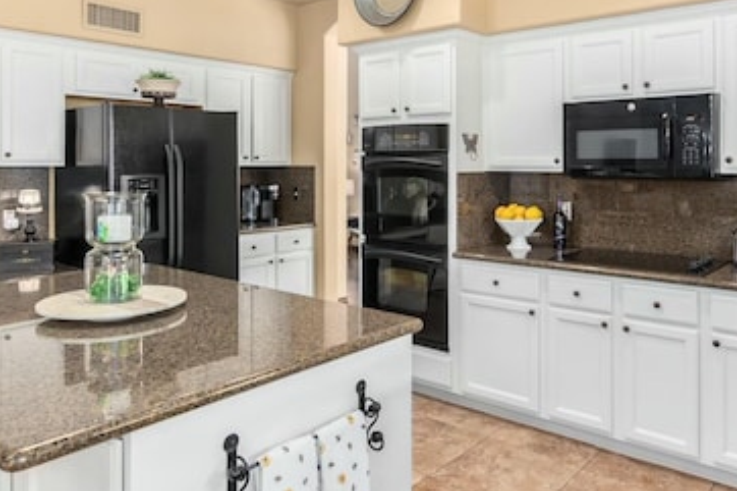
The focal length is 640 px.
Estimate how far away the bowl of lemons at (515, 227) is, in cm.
353.7
